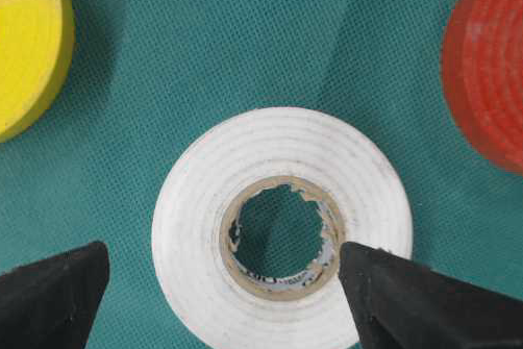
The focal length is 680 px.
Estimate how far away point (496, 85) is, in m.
0.188
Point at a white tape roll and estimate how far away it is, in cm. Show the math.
Pixel: (263, 320)
Edge pixels: (208, 345), (345, 123)
Size in pixels = sqrt((345 - 208)^2 + (345 - 123)^2) = 261 px
Actual size: about 7.4 cm
Depth = focal length * actual size / size in pixels = 680 * 7.4 / 261 = 19.3 cm
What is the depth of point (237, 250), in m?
0.209
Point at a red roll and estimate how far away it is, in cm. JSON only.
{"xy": [503, 108], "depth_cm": 18.9}
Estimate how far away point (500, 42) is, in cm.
18.7
